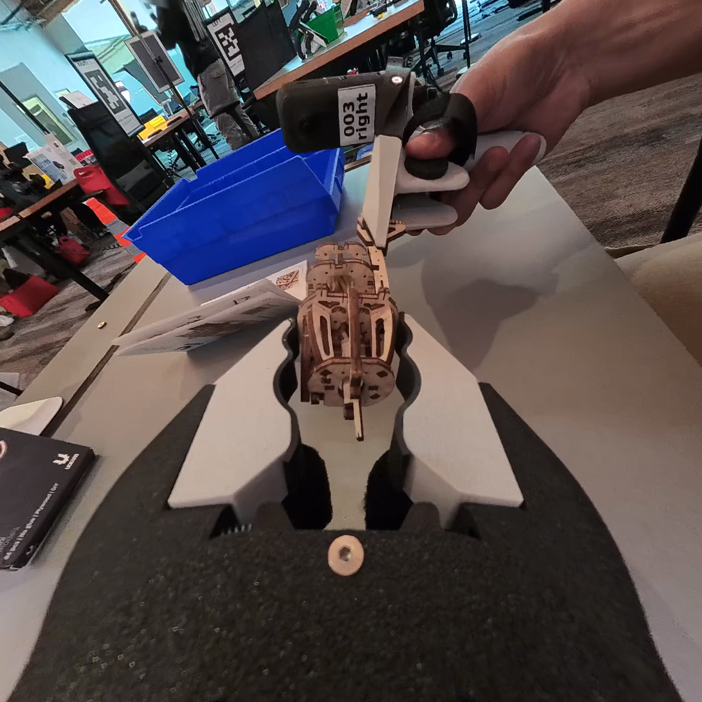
Q1. Which of these is closer to the viewer: the spot at pixel 662,188 or the grey table at 532,342?
a) the grey table at 532,342
b) the spot at pixel 662,188
A1. a) the grey table at 532,342

Q2. What depth does the camera see the blue bin at 243,216 at?
a) 381 mm
b) 724 mm
c) 200 mm
A2. a) 381 mm

Q3. The barrel-shaped wooden model at 347,353 or the spot at pixel 297,653, which one's closer?
a) the barrel-shaped wooden model at 347,353
b) the spot at pixel 297,653
A3. b) the spot at pixel 297,653

Q4. How far away does the black box at 34,494 sit from the point where this was shot?
a) 600 mm
b) 246 mm
c) 384 mm
A4. b) 246 mm

Q5. Depth of the open instruction booklet at 212,323 from the viewer?
a) 443 mm
b) 257 mm
A5. b) 257 mm

Q6. Checking: how far is the spot at pixel 6,255 from my camera right now?
a) 7487 mm
b) 34562 mm
c) 16086 mm
d) 3484 mm
A6. d) 3484 mm

Q7. The thin wooden strip at 380,265 further away than the spot at pixel 57,65?
a) No
b) Yes
A7. a) No

Q8. Work out how far the spot at pixel 643,373 is from the camera's viewpoint.
a) 162 mm
b) 77 mm
A8. a) 162 mm

